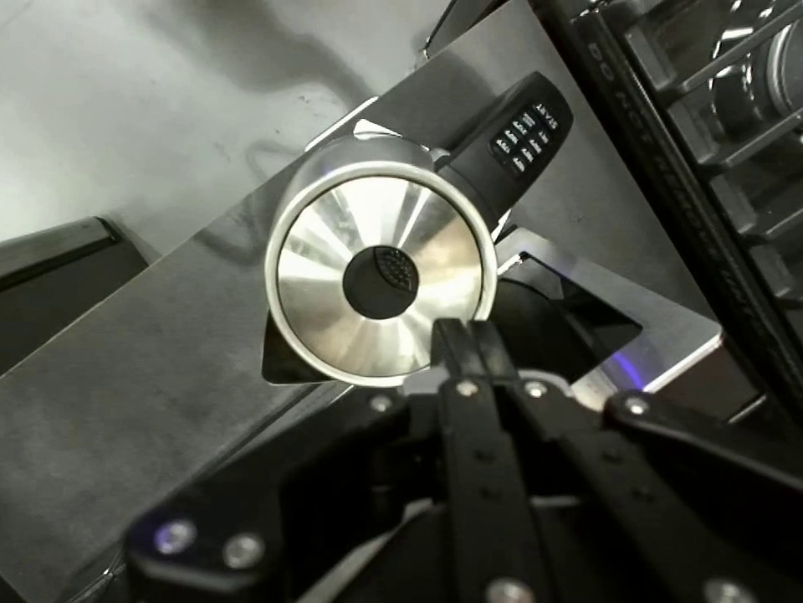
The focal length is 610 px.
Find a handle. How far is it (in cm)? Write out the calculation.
Position in the image: (497, 162)
Endpoints: (480, 121), (540, 173)
Size in the image = √((540 − 480)² + (173 − 121)²) = 79 px
Actual size ≈ 4.1 cm
Distance = focal length × actual size / size in the image = 610 × 4.1 / 79 = 31.7 cm
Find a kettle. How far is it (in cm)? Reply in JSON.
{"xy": [381, 265], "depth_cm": 30.1}
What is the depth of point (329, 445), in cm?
10.6
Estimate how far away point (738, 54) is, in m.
0.391
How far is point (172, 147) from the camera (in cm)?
137.9
